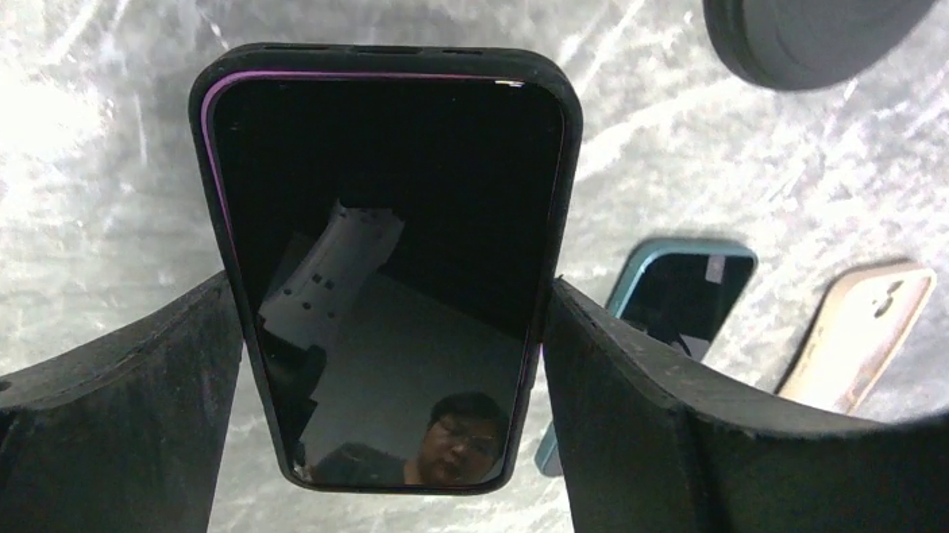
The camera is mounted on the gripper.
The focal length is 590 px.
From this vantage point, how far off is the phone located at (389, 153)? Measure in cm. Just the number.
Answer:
11.5
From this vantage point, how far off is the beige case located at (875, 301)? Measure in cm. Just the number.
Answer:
34.2
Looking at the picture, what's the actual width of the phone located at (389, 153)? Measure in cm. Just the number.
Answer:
7.3
